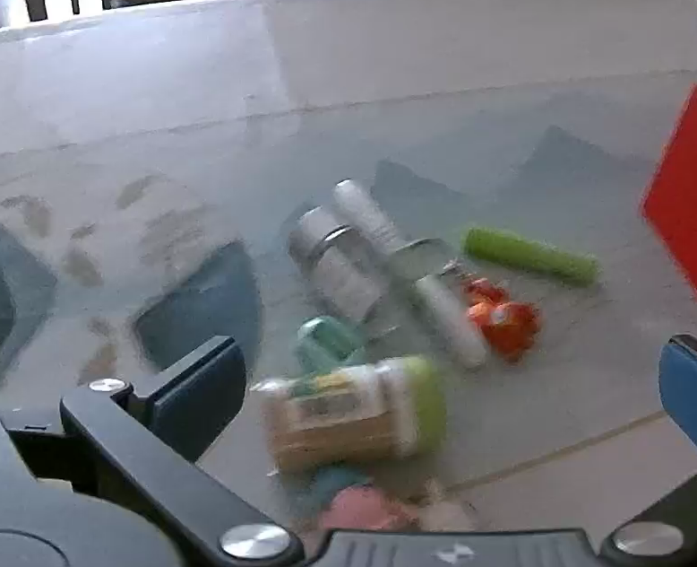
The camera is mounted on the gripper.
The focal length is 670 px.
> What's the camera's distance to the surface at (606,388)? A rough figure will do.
13 in.
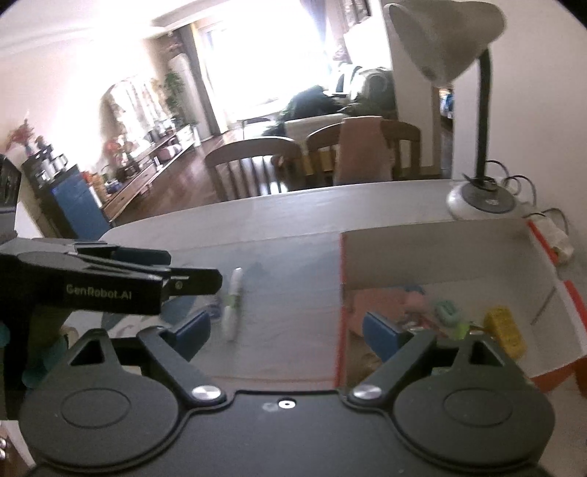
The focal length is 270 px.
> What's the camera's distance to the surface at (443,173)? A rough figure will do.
79 in.
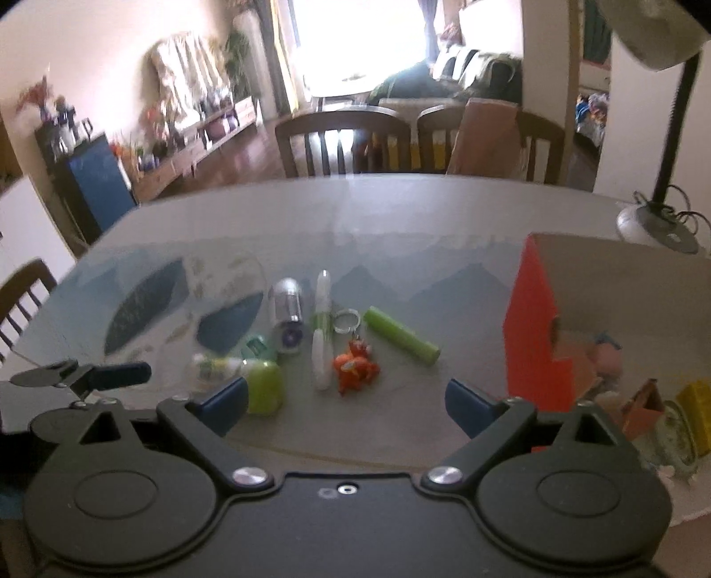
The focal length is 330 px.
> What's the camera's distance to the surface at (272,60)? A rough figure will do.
139 in.
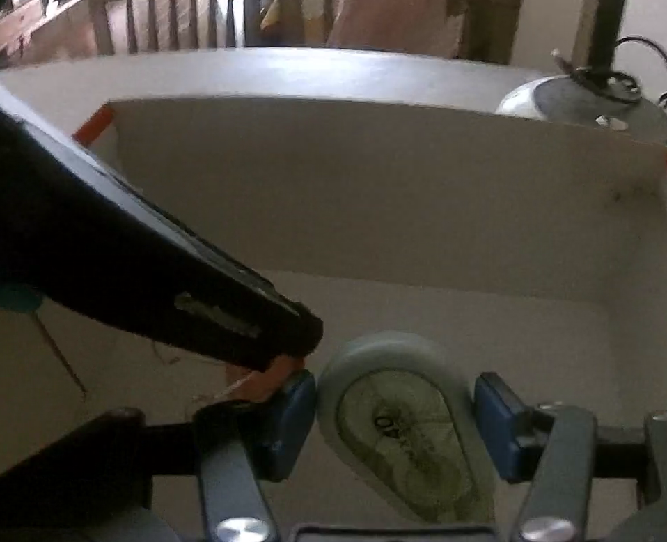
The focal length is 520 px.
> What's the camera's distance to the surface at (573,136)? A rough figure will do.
8 in.
